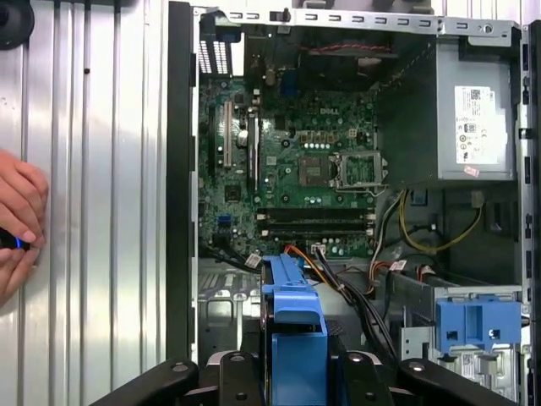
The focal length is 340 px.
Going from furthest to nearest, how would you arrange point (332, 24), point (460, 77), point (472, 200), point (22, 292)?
1. point (22, 292)
2. point (472, 200)
3. point (460, 77)
4. point (332, 24)

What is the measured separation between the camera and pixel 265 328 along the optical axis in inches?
5.25

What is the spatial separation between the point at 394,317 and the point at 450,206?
0.18 m

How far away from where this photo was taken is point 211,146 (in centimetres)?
44.7

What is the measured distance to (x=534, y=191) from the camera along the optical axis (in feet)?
1.06

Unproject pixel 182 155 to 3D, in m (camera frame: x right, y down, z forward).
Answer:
(-0.075, -0.045, 0.293)

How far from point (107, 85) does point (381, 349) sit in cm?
48.1

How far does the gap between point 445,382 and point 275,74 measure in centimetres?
40.7

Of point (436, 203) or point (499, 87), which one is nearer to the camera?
point (499, 87)

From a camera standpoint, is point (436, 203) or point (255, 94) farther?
point (436, 203)

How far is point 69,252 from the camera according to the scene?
452mm

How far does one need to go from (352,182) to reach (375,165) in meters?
0.04

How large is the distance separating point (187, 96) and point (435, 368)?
0.890ft

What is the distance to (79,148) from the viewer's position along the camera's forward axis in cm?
45.7

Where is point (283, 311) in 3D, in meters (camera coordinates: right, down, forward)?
(0.006, 0.039, 0.126)

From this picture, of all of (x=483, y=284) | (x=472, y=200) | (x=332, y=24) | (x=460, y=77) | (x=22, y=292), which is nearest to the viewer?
(x=332, y=24)

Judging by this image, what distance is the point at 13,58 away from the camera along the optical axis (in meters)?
0.45

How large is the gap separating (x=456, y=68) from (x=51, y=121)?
0.50m

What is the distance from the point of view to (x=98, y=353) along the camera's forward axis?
45.1cm

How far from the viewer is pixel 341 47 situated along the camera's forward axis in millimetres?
319

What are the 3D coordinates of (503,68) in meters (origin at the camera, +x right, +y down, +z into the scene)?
(0.238, -0.140, 0.336)

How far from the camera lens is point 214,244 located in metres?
0.42

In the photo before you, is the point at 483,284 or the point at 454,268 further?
the point at 454,268
